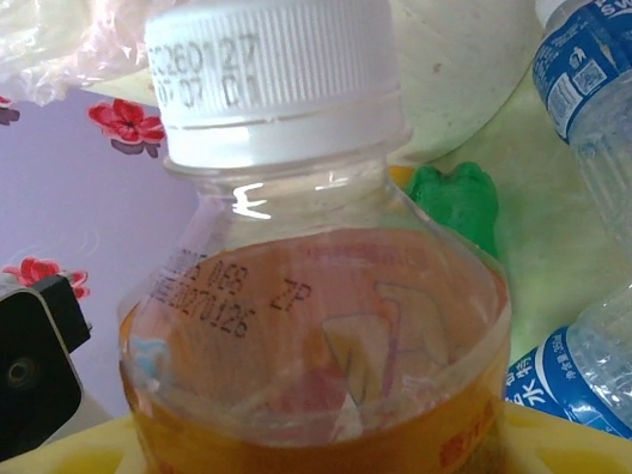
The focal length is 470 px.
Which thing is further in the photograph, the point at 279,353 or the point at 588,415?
the point at 588,415

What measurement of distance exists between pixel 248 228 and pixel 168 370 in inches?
0.81

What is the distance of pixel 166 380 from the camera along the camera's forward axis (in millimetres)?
58

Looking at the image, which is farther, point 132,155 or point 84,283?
point 132,155

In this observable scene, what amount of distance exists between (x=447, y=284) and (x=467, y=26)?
0.815 feet

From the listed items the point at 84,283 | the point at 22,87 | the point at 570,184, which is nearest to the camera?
the point at 22,87

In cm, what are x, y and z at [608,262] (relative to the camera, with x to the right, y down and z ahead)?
(15.8, 1.4, 24.6)

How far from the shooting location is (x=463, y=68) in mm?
284

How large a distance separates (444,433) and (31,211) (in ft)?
2.375

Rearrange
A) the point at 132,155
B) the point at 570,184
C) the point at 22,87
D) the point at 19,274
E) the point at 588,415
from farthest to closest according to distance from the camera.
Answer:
the point at 132,155 > the point at 19,274 > the point at 570,184 > the point at 22,87 > the point at 588,415

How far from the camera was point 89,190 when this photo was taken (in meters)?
0.692

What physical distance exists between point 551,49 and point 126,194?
0.640 metres

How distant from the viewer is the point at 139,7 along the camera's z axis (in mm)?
196

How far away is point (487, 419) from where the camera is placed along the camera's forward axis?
61mm

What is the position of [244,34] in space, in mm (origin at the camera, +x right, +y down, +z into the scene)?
(-8, -23, 52)

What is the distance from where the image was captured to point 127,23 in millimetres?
202

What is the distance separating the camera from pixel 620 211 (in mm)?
193

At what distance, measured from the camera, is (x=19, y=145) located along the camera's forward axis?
2.135 ft

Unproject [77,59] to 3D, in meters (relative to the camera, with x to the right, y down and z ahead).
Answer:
(-0.111, -0.083, 0.218)

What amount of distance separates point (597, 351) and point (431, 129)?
18.5 cm

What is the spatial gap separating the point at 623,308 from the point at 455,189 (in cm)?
12.1

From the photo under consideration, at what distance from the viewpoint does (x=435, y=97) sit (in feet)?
0.966

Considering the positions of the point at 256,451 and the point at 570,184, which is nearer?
the point at 256,451
